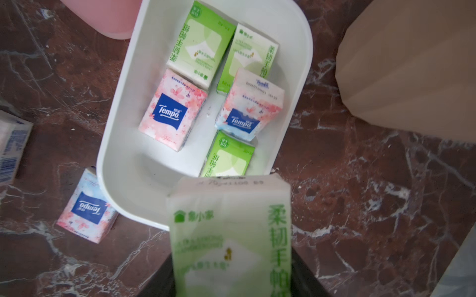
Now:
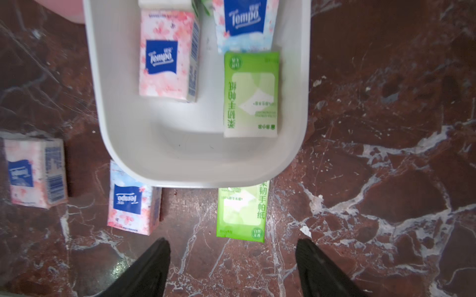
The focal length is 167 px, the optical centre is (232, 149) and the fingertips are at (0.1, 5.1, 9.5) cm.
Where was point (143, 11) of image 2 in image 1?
[168, 70]
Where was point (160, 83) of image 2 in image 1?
[160, 131]
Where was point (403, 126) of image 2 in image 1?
[310, 218]
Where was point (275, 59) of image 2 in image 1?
[251, 152]
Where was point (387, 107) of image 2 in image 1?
[306, 203]
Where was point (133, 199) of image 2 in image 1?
[95, 210]
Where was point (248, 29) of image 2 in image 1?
[240, 128]
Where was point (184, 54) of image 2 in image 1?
[189, 119]
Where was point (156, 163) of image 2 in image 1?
[132, 192]
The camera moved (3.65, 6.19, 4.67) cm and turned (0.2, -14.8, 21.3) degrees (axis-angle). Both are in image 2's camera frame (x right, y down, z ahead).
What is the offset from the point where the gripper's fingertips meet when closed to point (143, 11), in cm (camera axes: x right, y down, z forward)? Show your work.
In image 1: (168, 70)
Lens distortion: small
Without the rotation = (168, 70) rotated by (-0.2, 14.8, -21.3) degrees = (191, 96)
Shift in y = 96 − 11 = 85 px
Pixels from centre = 96 − 149 = -53 px
Depth = (focal length × move down − pixels from centre × move ahead) ÷ shift = (167 × 6.19 − (-53) × 4.67) ÷ 85 = (1033.73 − (-247.51)) ÷ 85 = 1281.24 ÷ 85 = 15.1 cm
Right of the camera ≈ -8.0 cm
Down from the camera ≈ -11.7 cm
Offset = (right, down, depth) − fingertips = (-8.0, -11.7, 15.1) − (0.1, 5.1, 9.5) = (-8.1, -16.8, 5.6) cm
Would closing now pinch that exact spot? no
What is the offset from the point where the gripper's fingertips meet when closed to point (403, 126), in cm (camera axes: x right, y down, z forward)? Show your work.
In image 1: (310, 218)
Lens distortion: small, but non-square pixels can throw off triangulation
Depth ≈ 17.8 cm
Right of the camera ≈ 18.3 cm
Down from the camera ≈ -2.2 cm
Offset = (right, down, depth) − fingertips = (18.3, -2.2, 17.8) − (0.1, 5.1, 9.5) = (18.2, -7.3, 8.3) cm
Would closing now pinch that exact spot? no
